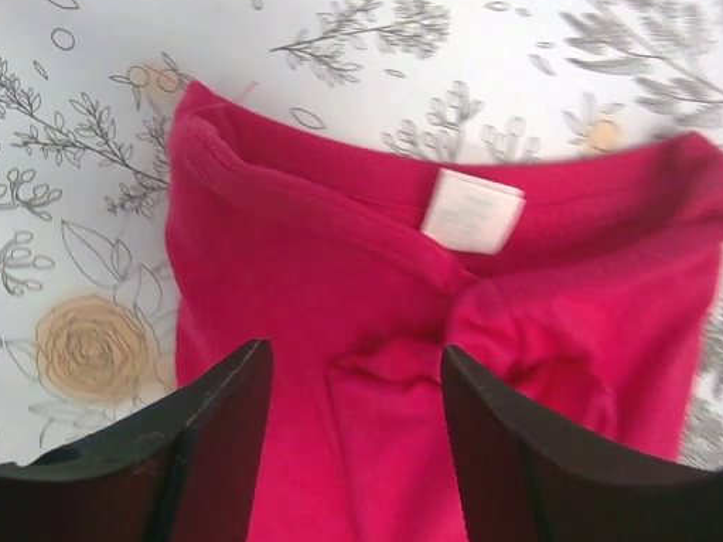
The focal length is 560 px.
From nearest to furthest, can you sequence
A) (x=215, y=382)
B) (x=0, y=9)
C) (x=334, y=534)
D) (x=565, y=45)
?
(x=215, y=382)
(x=0, y=9)
(x=565, y=45)
(x=334, y=534)

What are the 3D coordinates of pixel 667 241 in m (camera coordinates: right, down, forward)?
(0.097, -0.009, 0.176)

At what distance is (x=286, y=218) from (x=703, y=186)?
13.2 centimetres

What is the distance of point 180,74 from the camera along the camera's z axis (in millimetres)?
170

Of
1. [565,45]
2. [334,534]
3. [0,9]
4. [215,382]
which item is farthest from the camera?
[334,534]

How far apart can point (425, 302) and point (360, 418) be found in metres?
0.05

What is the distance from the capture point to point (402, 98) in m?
0.18

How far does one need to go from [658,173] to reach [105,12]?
18.6 cm

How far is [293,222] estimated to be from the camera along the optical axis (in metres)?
0.17

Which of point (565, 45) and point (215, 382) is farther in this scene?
point (565, 45)

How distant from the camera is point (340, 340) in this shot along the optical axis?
187mm

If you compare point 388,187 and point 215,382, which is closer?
point 215,382

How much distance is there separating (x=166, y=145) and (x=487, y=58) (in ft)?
0.35

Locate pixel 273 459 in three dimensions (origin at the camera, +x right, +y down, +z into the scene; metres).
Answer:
(-0.031, 0.067, 0.196)

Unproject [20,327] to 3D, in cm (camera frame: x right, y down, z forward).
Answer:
(-11.3, 1.9, 18.1)

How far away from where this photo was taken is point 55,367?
0.19m

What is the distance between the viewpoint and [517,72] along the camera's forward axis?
0.600 feet

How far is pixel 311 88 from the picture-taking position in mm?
176

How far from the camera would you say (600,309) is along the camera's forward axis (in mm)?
182

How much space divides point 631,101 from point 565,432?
14.7 centimetres

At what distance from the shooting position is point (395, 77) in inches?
7.02

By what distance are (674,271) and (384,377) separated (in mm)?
100

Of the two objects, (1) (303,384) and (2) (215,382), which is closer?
(2) (215,382)
